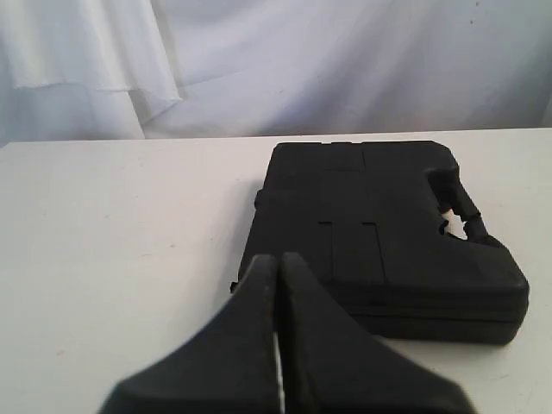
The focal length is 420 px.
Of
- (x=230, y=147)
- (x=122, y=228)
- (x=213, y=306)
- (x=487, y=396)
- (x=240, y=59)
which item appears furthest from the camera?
(x=240, y=59)

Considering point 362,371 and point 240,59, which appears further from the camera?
point 240,59

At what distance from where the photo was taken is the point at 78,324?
0.370 meters

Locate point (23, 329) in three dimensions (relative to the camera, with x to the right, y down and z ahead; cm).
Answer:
(-21.6, 12.2, 37.0)

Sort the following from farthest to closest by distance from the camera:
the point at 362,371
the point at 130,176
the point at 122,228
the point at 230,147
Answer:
the point at 230,147
the point at 130,176
the point at 122,228
the point at 362,371

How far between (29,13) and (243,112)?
1.315 feet

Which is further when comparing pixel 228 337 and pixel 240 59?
pixel 240 59

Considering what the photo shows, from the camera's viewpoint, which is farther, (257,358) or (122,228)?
(122,228)

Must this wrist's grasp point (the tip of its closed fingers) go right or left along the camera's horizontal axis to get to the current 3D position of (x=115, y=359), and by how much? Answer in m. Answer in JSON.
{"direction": "left", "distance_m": 0.127}

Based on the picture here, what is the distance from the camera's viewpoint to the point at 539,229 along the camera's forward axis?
0.439m

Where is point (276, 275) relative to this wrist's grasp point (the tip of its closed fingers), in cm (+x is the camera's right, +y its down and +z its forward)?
(-0.1, -1.1, -1.8)

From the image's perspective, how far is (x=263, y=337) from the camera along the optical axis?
2.91 inches

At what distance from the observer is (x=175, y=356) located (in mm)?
65

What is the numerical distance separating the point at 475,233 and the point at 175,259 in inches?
11.14

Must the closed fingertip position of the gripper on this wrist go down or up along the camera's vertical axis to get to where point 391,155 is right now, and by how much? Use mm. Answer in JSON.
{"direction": "up", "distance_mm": 67}

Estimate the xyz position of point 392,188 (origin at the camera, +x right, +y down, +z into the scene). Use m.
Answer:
(0.113, 0.001, 0.404)

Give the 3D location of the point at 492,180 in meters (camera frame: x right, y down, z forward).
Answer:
(0.270, -0.009, 0.529)

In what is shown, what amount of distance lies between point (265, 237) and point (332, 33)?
1.798 feet

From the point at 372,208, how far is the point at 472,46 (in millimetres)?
574

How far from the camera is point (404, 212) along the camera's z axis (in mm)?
367

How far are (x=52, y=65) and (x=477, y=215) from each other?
2.436ft

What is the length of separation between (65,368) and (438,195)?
37.2 centimetres

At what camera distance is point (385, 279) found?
0.980 feet

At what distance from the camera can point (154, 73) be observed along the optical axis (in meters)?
0.814

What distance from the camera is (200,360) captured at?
0.064 metres

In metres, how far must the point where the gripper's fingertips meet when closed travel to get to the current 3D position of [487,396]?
0.247

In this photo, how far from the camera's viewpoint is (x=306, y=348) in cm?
7.0
